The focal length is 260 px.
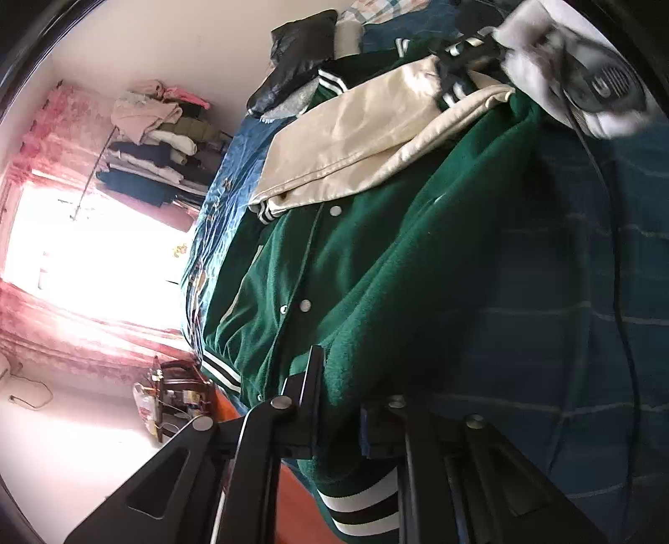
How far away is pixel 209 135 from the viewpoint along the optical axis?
1.545 m

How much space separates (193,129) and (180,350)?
1.774 meters

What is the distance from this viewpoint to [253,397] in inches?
12.19

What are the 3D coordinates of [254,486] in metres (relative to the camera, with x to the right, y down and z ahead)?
(-0.018, 0.046, 0.042)

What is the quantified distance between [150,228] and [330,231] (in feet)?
7.122

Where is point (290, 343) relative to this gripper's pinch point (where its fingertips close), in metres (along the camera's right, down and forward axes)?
(-0.050, 0.034, 0.153)

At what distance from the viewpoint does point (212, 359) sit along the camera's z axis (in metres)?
0.409

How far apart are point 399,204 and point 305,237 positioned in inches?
5.28

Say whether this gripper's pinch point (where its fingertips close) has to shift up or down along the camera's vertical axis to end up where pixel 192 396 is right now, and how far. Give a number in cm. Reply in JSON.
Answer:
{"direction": "down", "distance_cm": 82.9}

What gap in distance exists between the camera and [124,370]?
1490 mm

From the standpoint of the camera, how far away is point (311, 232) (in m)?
0.314

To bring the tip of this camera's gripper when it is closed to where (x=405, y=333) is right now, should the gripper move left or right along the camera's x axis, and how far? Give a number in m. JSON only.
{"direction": "right", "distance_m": 0.029}

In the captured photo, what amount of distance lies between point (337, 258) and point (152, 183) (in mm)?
2009

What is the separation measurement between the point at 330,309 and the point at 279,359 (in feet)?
0.282

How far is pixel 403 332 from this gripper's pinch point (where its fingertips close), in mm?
44

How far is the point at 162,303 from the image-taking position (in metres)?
1.807

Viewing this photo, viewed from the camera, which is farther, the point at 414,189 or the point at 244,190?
the point at 244,190

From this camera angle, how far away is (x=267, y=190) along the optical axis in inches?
16.87

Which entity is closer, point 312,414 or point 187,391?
point 312,414

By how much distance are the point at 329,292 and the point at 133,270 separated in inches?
85.87

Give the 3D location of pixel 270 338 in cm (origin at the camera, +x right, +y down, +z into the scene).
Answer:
(-8.2, 6.9, 31.3)

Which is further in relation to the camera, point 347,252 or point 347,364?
point 347,252

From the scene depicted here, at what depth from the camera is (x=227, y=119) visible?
68.46 inches

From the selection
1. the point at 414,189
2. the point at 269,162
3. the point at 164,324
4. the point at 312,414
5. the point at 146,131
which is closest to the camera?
the point at 312,414

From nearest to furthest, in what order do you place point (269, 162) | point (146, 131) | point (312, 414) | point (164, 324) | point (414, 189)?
point (312, 414)
point (414, 189)
point (269, 162)
point (146, 131)
point (164, 324)

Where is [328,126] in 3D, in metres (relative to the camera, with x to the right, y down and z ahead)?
(-0.010, -0.253, 0.357)

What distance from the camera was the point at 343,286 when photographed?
10.27 inches
